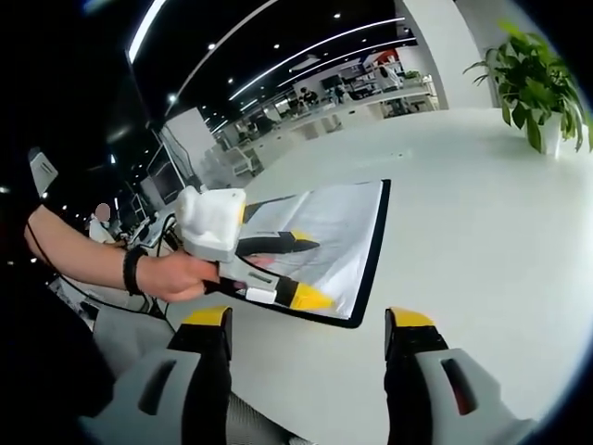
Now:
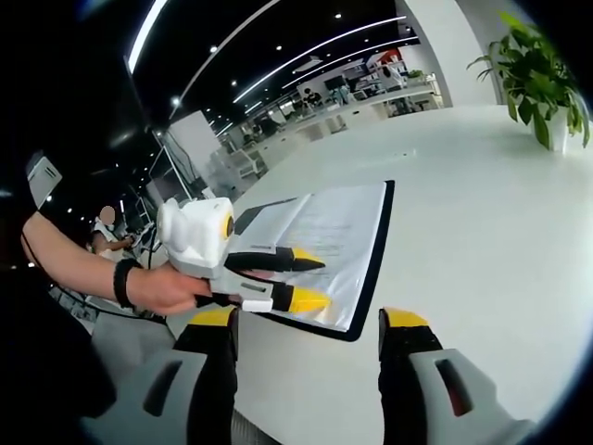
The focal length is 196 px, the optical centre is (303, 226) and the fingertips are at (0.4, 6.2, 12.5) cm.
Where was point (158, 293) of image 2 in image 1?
[168, 279]
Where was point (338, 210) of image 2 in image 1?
[336, 208]
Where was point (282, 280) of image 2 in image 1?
[286, 274]
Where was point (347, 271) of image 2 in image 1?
[346, 265]
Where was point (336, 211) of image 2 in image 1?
[335, 209]
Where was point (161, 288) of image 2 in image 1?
[171, 275]
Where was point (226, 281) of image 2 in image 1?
[235, 268]
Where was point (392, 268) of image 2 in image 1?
[389, 263]
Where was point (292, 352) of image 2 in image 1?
[293, 341]
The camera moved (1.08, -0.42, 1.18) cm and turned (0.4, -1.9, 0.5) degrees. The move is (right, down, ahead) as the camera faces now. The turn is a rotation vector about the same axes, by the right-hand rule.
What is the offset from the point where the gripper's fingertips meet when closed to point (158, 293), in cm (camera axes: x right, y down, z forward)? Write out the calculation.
Same point in image 1: (168, 279)
Lens distortion: too large to triangulate
Depth ~ 17.2 cm
Right of the camera ~ -16.8 cm
Down from the camera ~ 7.8 cm
From the fingertips = (right, down, depth) - fingertips = (-16.8, 7.8, 17.2) - (0.4, 6.2, 12.5) = (-17.2, 1.6, 4.7) cm
Between the fingers? no
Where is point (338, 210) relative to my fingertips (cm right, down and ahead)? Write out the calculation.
Same point in image 1: (336, 208)
Lens distortion: small
With the camera's turn undone = (336, 208) rotated by (-0.4, 1.9, -0.5) degrees = (343, 209)
Parallax in x = 343 - 338 = 5 px, too small to triangulate
Depth ~ 36.2 cm
Right of the camera = (x - centre x) * depth / focal length = (338 - 303) * 36.2 / 196 = 6.5 cm
Down from the camera = (y - centre y) * depth / focal length = (210 - 226) * 36.2 / 196 = -3.0 cm
From the fingertips = (right, down, depth) - fingertips = (6.5, -3.0, 36.2) - (0.4, 6.2, 12.5) = (6.1, -9.2, 23.7) cm
Between the fingers? no
